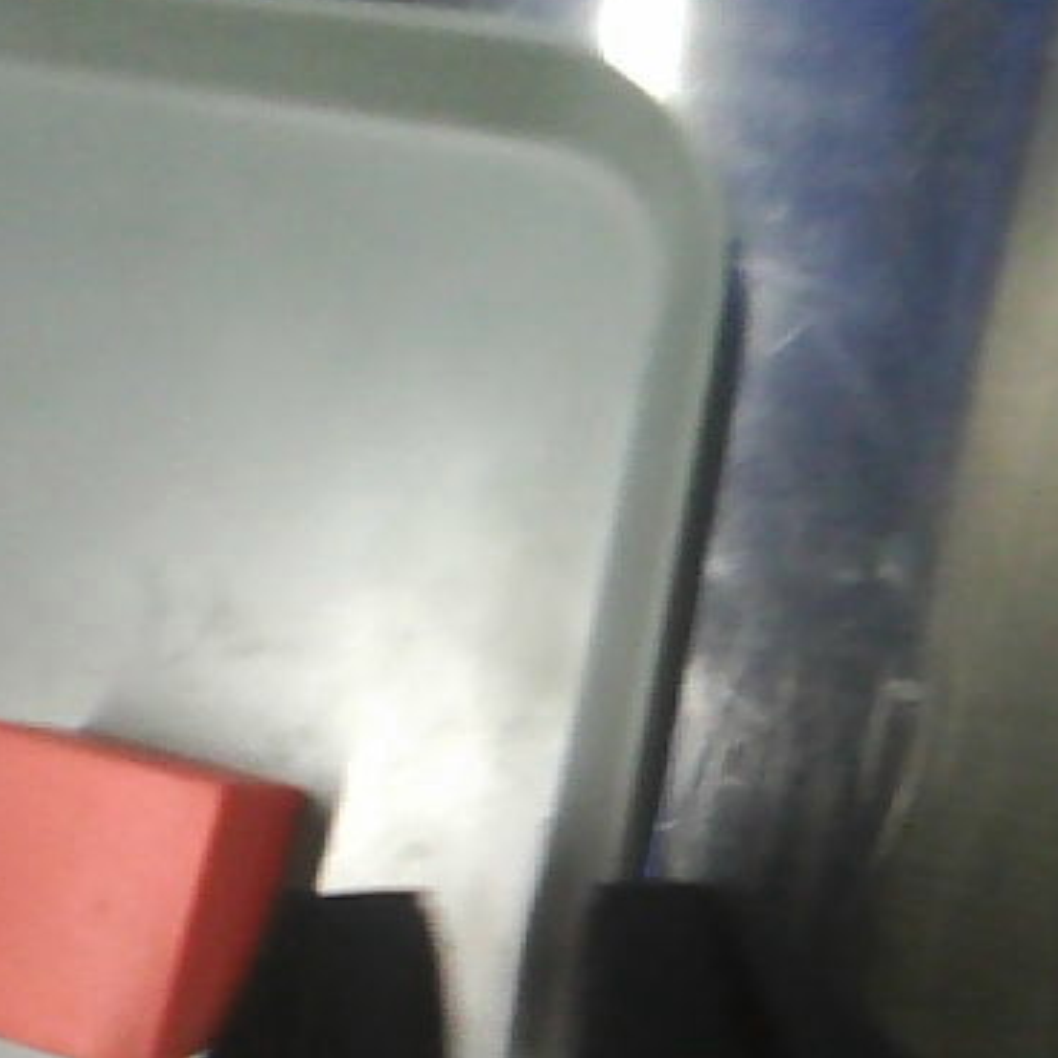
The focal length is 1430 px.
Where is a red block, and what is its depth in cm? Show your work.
Position in the image: (96, 878)
Edges: (46, 1047), (132, 746)
Size in the image = √((132 − 46)² + (1047 − 746)²) = 313 px
True size ≈ 3.6 cm
Depth = focal length × true size / size in the image = 1430 × 3.6 / 313 = 16.4 cm
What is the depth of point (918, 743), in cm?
20.0
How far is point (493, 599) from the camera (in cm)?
20.8
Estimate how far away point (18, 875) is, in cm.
17.2
